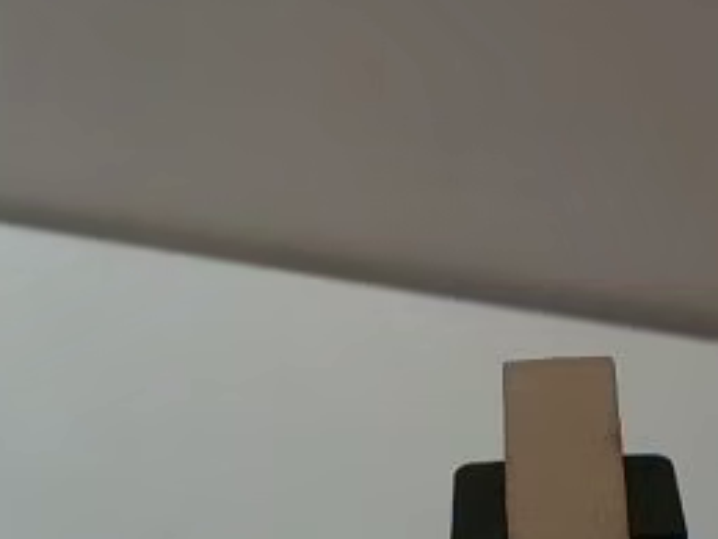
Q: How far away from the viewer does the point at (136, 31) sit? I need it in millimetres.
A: From where the picture was taken, the point at (136, 31) is about 335 mm away.
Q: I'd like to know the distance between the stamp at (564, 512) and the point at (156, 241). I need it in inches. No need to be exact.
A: The direct distance between the stamp at (564, 512) and the point at (156, 241) works out to 11 in.
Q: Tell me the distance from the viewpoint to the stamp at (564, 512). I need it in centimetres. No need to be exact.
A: From the viewpoint of this photo, the stamp at (564, 512) is 15 cm away.
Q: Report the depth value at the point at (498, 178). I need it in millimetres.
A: The point at (498, 178) lies at roughly 322 mm from the camera.
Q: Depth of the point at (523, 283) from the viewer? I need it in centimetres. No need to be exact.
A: Measured from the camera, the point at (523, 283) is 35 cm away.
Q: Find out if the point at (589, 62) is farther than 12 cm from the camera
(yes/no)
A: Yes
